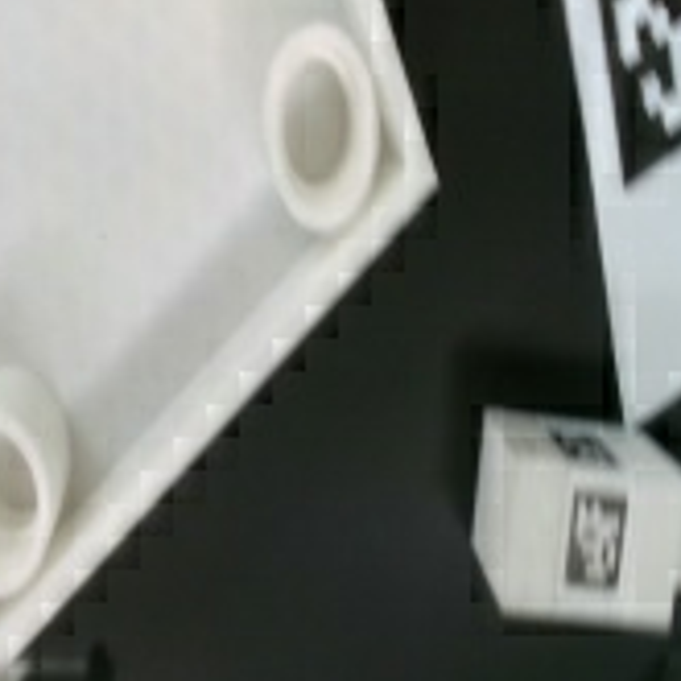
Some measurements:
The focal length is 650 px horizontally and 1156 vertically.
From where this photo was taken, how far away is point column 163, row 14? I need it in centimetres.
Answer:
The depth is 20.4 centimetres.
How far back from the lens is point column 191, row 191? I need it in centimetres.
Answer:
It's roughly 21.2 centimetres from the lens.
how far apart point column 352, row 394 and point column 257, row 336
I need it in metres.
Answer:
Close to 0.044 metres.
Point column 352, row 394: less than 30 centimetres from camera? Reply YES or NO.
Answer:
YES
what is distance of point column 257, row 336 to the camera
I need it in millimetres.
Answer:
202 millimetres or so.
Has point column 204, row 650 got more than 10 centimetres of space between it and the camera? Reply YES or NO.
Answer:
YES
